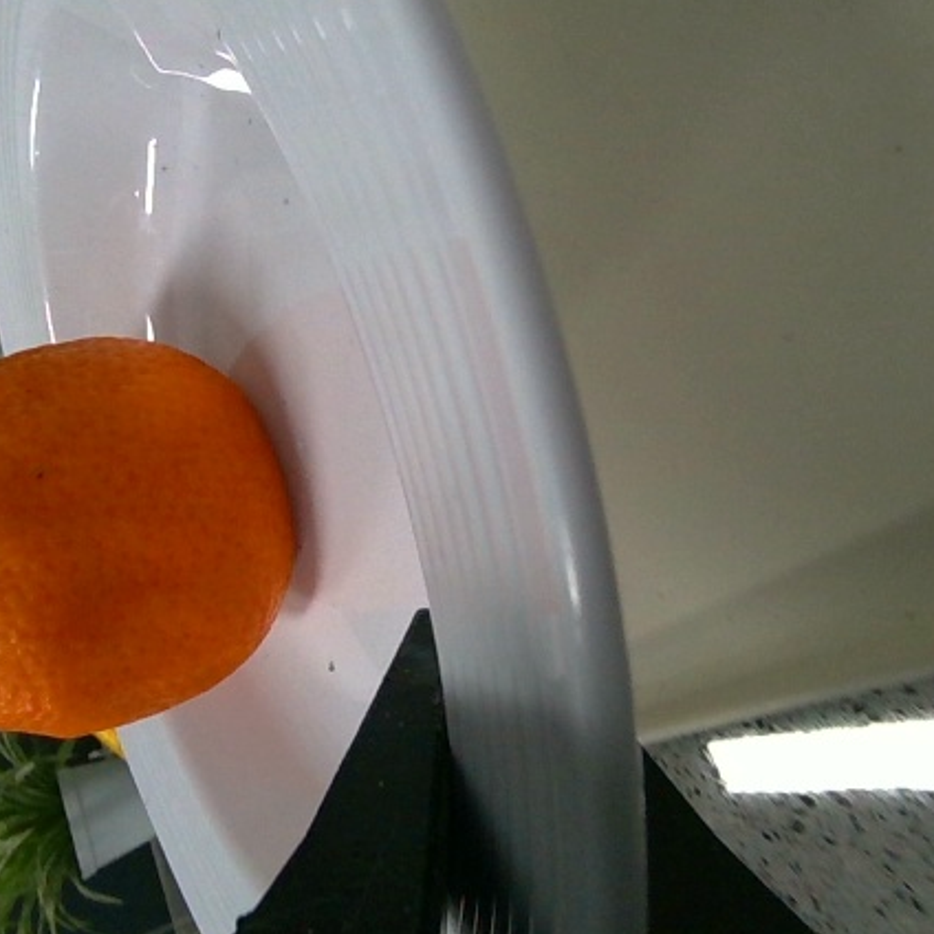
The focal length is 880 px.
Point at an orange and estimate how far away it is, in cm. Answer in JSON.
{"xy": [84, 516], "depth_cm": 13.4}
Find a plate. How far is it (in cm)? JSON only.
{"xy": [232, 153], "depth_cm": 14.3}
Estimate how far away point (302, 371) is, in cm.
14.7
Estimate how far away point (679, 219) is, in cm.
14.0
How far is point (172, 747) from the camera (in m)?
0.196
